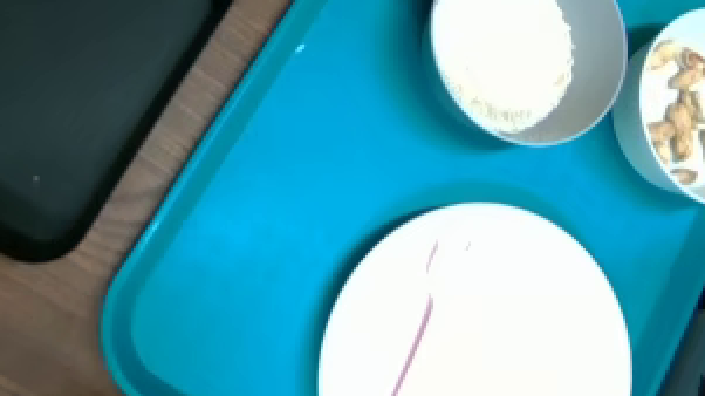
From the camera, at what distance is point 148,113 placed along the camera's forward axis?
1.328ft

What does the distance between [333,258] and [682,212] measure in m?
0.230

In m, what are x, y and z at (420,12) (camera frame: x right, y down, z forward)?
(0.041, -0.111, 0.450)

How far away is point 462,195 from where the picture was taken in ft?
1.480

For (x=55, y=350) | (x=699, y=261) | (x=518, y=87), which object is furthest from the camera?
(x=699, y=261)

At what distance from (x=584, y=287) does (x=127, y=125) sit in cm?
27.4

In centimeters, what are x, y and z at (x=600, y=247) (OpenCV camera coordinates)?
(15.2, 2.9, 47.5)

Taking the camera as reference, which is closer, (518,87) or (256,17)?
(256,17)

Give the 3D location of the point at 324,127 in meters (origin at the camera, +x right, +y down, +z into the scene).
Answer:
(-0.016, -0.040, 0.432)

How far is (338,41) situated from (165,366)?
0.202 metres

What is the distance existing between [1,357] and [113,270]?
0.222 ft

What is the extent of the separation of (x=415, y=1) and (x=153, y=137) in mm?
174

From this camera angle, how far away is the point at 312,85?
1.413 feet

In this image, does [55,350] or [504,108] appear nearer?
[55,350]

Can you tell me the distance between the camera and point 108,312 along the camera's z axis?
1.271 feet

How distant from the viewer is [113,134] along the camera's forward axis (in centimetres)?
40.1

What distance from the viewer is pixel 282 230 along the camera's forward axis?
423 mm

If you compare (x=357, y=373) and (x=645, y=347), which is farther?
(x=645, y=347)

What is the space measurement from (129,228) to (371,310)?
13.7 centimetres

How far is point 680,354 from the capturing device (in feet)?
1.565

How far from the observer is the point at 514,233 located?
44.2 cm

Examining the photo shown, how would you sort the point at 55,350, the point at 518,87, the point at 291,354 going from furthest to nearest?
1. the point at 518,87
2. the point at 291,354
3. the point at 55,350

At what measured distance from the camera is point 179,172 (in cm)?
41.0
